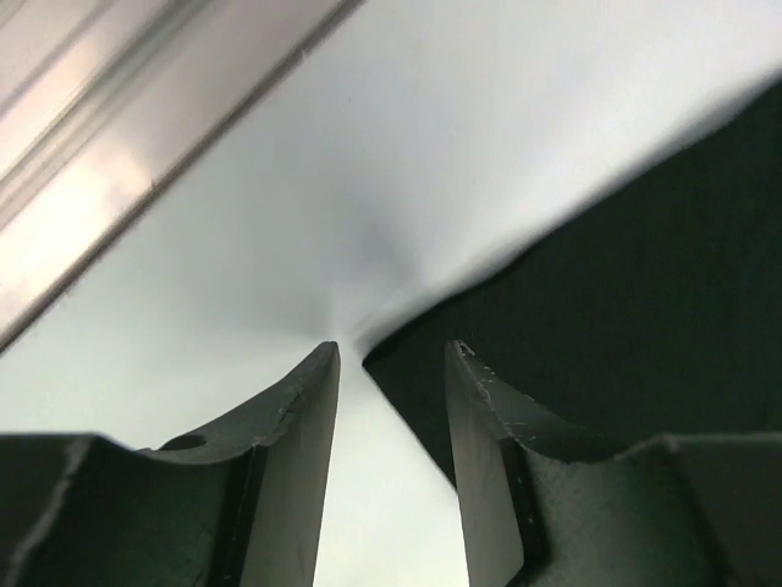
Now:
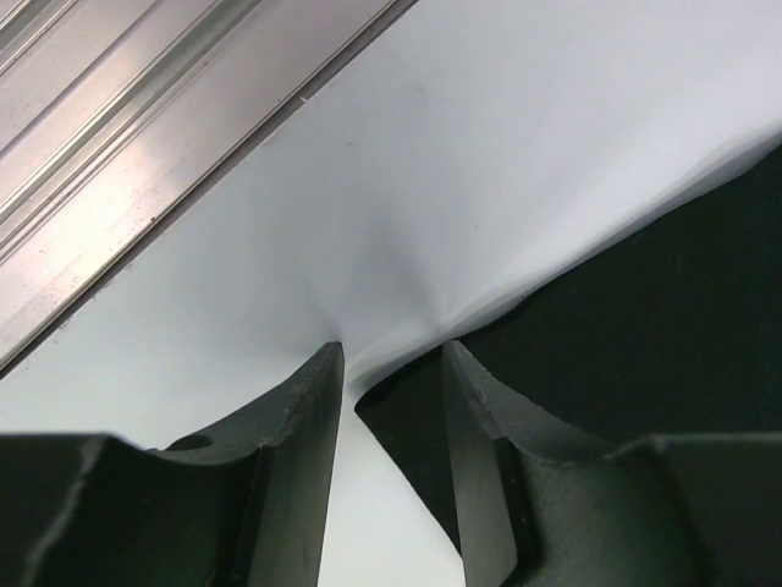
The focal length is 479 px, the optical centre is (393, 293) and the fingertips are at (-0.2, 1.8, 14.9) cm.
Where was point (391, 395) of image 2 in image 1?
[395, 351]
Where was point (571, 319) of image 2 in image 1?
[564, 272]
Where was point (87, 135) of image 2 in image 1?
[80, 101]
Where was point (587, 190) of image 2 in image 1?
[579, 141]
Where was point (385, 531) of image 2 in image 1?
[391, 483]
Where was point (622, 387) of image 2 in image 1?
[613, 337]
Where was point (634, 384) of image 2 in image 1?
[624, 334]
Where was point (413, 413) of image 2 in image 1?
[416, 368]
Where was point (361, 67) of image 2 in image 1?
[360, 22]
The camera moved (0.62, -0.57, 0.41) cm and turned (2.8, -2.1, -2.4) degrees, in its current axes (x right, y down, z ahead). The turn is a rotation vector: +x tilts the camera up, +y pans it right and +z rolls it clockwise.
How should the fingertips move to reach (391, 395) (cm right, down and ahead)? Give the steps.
In image 1: (395, 351)
Lens distortion: small
Corrected for the turn = (395, 351) rotated by (-2.8, 2.1, 2.4) degrees = (410, 375)
Disparity in y = 375 − 395 = -20 px
Pixels from centre = 375 − 293 = 82 px
Depth = (focal length × move down − pixels from centre × move ahead) ÷ disparity = (479 × (-0.57) − 82 × 0.41) ÷ (-20) = (-273.03 − 33.62) ÷ (-20) = -306.65 ÷ (-20) = 15.3 cm
Right of the camera = (x − centre x) × depth ÷ focal length = (391 − 393) × 15.3 ÷ 479 = -0.1 cm
Down from the camera = (y − centre y) × depth ÷ focal length = (395 − 293) × 15.3 ÷ 479 = 3.3 cm
From the fingertips = (right, down, depth) − fingertips = (-0.1, 3.3, 15.3) − (-0.2, 1.8, 14.9) = (0.1, 1.5, 0.4) cm
Between the fingers? maybe
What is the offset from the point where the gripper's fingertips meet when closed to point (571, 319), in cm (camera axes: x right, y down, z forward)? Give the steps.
In image 1: (564, 272)
Lens distortion: small
Corrected for the turn = (564, 272) rotated by (-2.8, 2.1, 2.4) degrees = (584, 303)
Disparity in y = 303 − 319 = -16 px
Pixels from centre = 303 − 293 = 10 px
Depth = (focal length × move down − pixels from centre × move ahead) ÷ disparity = (479 × (-0.57) − 10 × 0.41) ÷ (-16) = (-273.03 − 4.1) ÷ (-16) = -277.13 ÷ (-16) = 17.3 cm
Right of the camera = (x − centre x) × depth ÷ focal length = (571 − 393) × 17.3 ÷ 479 = 6.4 cm
Down from the camera = (y − centre y) × depth ÷ focal length = (319 − 293) × 17.3 ÷ 479 = 0.9 cm
From the fingertips = (right, down, depth) − fingertips = (6.4, 0.9, 17.3) − (-0.2, 1.8, 14.9) = (6.6, -0.9, 2.4) cm
Between the fingers? no
